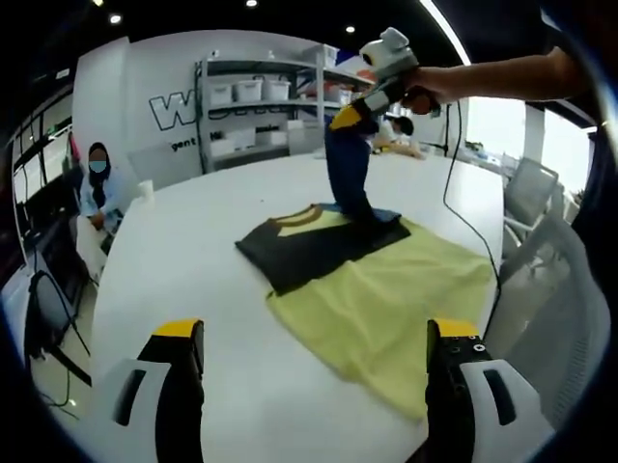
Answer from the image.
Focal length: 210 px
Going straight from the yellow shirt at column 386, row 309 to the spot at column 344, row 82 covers 3979 millimetres.
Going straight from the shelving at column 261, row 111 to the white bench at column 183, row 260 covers 2845 millimetres.
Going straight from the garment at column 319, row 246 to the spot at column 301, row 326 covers 162 millimetres.
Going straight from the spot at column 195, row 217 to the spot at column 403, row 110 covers 4761 millimetres.
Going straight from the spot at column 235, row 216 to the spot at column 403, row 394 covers 487 millimetres.
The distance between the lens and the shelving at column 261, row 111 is 2505 millimetres.
